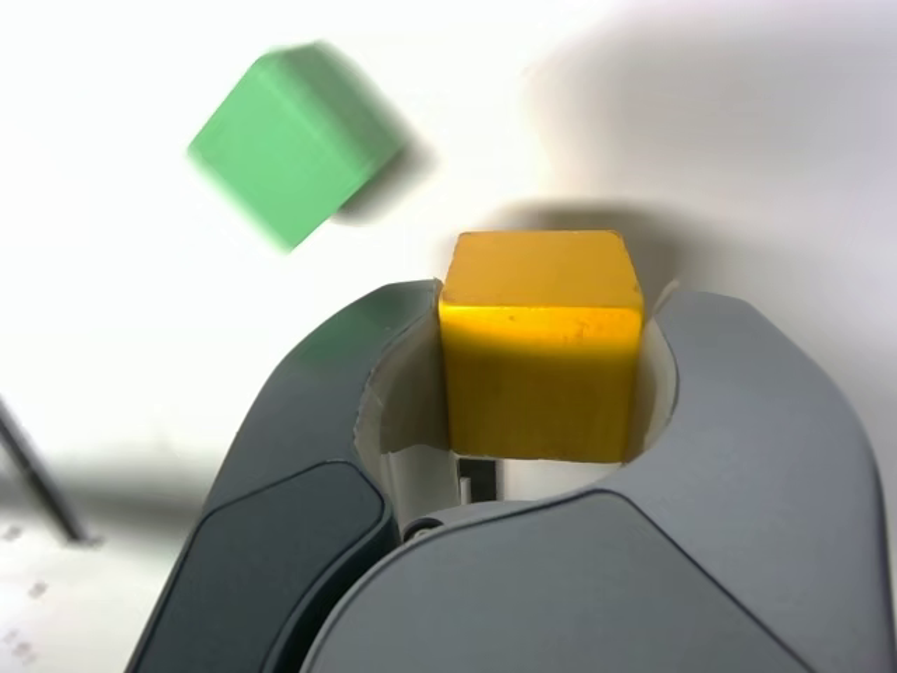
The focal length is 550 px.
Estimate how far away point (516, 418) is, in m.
0.114
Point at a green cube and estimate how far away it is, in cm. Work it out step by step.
Position in the image: (300, 133)
Edge pixels: (239, 80), (352, 193)
Apparent size = √((352 − 239)² + (193 − 80)²) = 160 px
Physical size ≈ 4.0 cm
Depth = focal length × physical size ÷ apparent size = 550 × 4.0 ÷ 160 = 13.8 cm
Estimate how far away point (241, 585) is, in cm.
6.2
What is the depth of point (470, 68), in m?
0.164
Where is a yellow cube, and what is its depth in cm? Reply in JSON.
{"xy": [540, 307], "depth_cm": 10.2}
